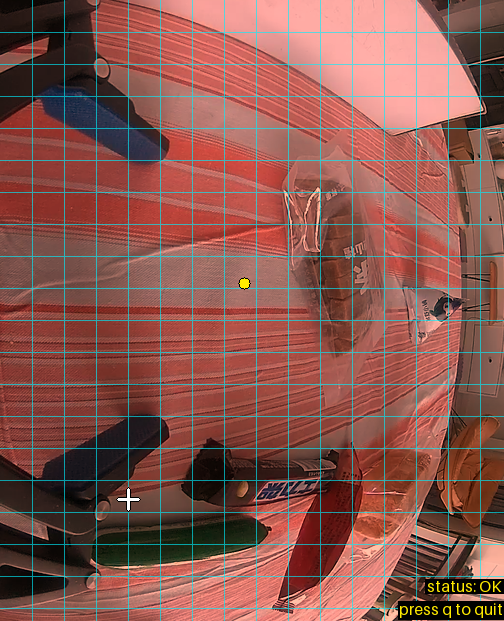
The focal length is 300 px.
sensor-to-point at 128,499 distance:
0.11 meters
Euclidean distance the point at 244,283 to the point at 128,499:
0.12 meters
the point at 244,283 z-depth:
0.14 meters
